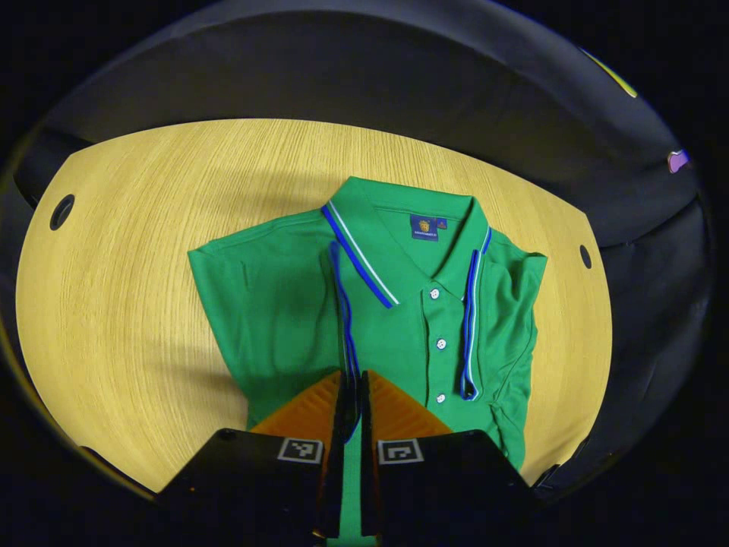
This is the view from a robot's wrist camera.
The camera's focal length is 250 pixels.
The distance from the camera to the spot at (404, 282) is 18.8 cm.
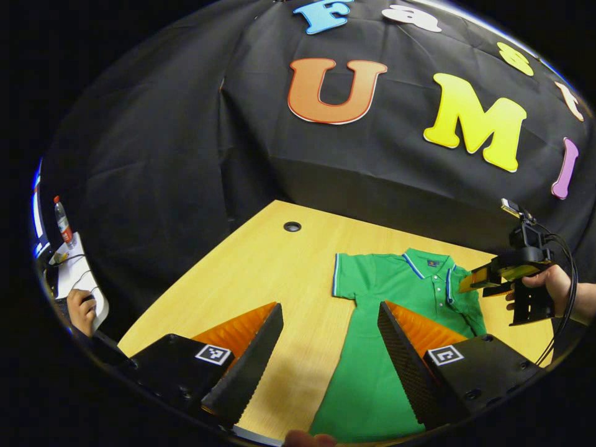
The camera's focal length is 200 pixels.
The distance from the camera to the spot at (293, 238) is 54.6 cm.
